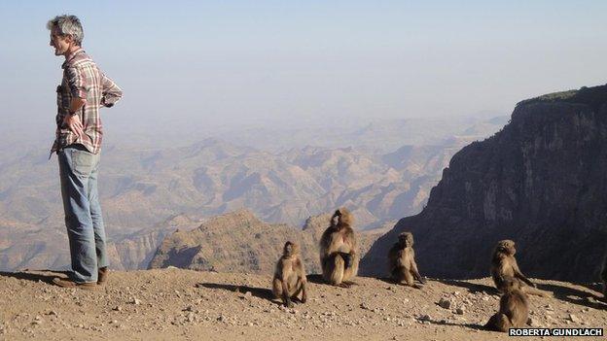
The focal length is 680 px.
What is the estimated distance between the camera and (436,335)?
34.6 feet

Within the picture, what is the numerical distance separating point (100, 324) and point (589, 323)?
29.1 ft

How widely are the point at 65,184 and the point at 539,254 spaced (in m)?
73.2

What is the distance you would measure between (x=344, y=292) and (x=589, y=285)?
7382mm

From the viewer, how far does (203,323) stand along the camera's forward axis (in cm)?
1007

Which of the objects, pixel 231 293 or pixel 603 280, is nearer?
pixel 231 293

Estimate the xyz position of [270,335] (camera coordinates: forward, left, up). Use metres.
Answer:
(9.75, 0.47, -2.39)

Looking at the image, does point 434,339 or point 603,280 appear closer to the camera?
point 434,339

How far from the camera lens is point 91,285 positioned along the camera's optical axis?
11.0 metres

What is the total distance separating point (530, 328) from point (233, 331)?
16.8ft

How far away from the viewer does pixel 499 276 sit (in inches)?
562

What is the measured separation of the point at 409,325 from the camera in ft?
36.5

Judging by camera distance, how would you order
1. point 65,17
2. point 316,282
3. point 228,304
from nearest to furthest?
1. point 65,17
2. point 228,304
3. point 316,282

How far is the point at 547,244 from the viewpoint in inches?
3068

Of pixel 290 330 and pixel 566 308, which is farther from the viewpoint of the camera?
pixel 566 308

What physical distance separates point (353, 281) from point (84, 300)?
5518 millimetres

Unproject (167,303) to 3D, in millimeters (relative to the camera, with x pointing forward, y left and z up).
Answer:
(10984, 2207, -2168)

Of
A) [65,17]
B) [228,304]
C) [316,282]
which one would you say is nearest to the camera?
[65,17]

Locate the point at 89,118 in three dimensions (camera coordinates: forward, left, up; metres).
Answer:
(10.15, 3.22, 0.79)

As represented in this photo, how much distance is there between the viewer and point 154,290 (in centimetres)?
1155

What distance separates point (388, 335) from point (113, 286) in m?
4.66

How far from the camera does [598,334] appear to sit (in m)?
11.5

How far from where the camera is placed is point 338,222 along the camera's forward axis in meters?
13.9
